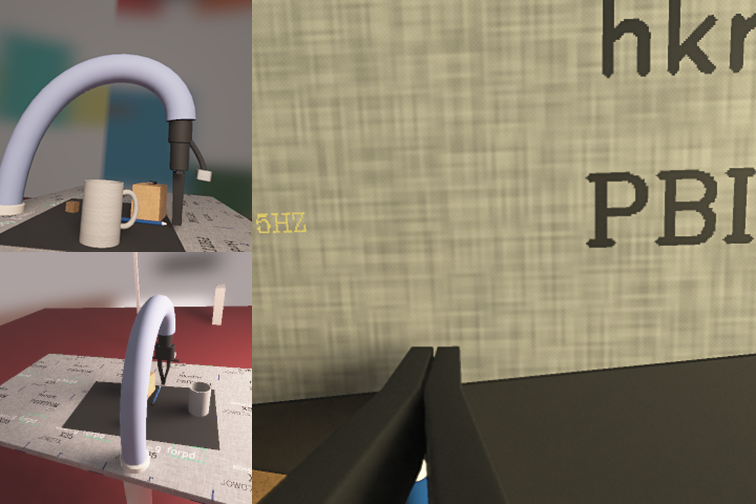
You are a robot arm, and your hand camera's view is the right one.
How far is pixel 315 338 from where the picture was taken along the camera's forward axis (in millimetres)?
120

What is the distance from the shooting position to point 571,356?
12.2 cm

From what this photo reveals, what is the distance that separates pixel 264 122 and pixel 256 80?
13 millimetres

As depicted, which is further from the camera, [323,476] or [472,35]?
[472,35]

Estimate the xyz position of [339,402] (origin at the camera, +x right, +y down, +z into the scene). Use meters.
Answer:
(-0.058, 0.053, 0.121)

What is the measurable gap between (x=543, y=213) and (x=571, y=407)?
0.068 m

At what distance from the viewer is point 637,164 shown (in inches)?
4.55

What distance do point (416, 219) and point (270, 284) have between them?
0.056 m

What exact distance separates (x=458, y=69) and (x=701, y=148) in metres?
0.082

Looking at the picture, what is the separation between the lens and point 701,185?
0.117 metres

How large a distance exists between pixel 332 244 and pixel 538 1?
102 millimetres

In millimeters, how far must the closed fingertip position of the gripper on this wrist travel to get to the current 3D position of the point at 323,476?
58

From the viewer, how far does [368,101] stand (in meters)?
0.112

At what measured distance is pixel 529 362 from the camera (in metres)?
0.122

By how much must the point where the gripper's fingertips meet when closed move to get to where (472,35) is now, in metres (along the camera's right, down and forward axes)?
(0.012, -0.110, -0.002)

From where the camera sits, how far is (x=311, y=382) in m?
0.122

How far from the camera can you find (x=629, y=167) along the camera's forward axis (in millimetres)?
116

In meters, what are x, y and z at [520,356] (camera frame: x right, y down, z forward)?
(0.006, 0.036, 0.122)

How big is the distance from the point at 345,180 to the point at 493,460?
0.360ft

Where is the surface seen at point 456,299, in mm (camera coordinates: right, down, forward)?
(-16, 16, 119)

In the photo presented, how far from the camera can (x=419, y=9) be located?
109 mm
